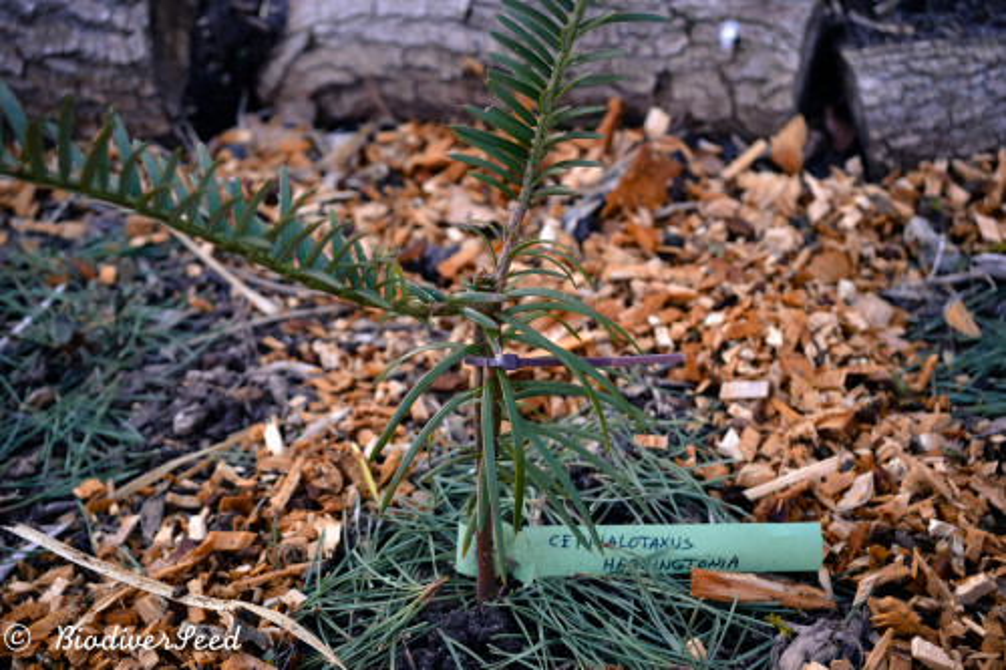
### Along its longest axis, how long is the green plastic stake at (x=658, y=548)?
4.9 in

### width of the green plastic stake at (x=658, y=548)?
0.6 in

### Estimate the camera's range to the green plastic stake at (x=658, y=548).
15.5 in

